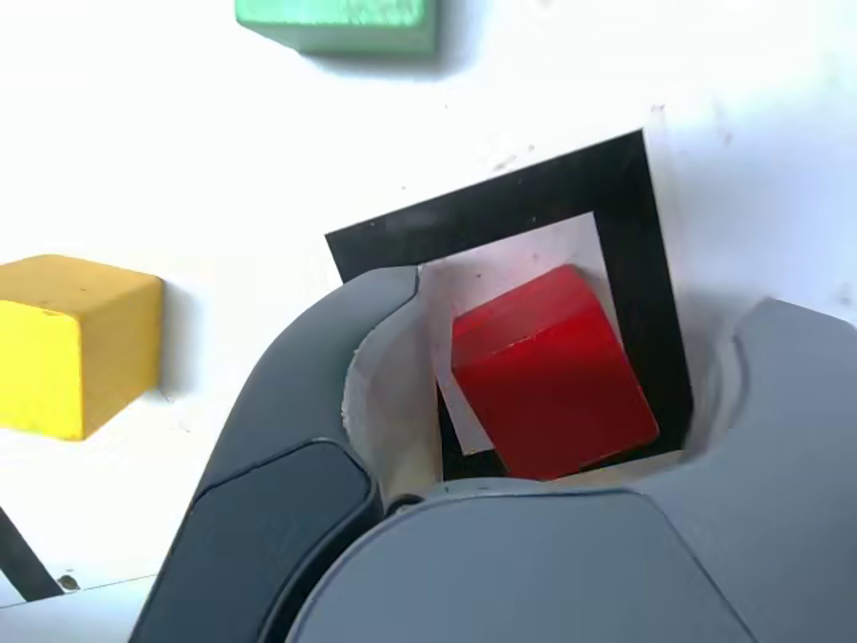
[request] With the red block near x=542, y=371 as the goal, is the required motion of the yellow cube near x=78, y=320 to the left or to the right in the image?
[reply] Right
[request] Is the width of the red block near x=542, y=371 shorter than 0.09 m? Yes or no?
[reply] Yes
